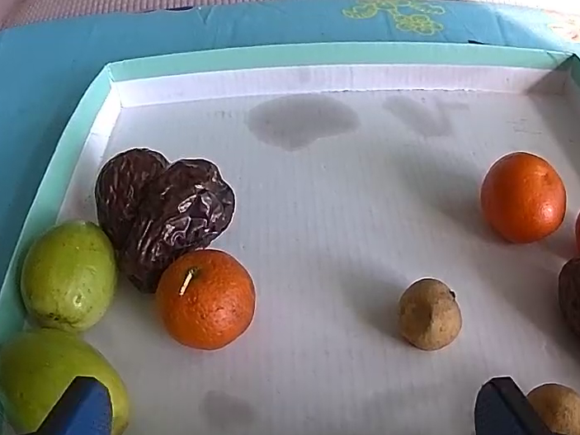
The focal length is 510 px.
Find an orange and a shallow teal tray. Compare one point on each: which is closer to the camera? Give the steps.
Orange: at (205, 298), depth ~ 16.6 cm
Shallow teal tray: at (374, 173), depth ~ 24.2 cm
Comparison: 16.6 < 24.2
Closer: orange
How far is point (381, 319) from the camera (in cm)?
19.0
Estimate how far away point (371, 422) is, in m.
0.164
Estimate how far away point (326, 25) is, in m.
0.345
